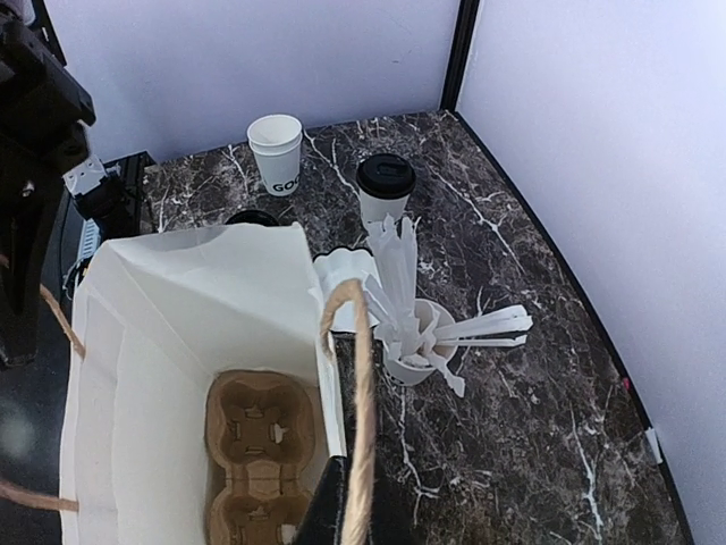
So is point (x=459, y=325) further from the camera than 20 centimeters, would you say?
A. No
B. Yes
B.
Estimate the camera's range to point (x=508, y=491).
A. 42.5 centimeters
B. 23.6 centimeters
A.
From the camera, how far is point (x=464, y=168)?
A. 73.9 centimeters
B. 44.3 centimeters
A.
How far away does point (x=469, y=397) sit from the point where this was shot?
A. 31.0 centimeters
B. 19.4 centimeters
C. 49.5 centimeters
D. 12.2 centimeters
C.
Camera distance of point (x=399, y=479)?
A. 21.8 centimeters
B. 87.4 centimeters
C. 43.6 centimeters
C.
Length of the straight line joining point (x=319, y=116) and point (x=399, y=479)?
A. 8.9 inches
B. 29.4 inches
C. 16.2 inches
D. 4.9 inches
B.
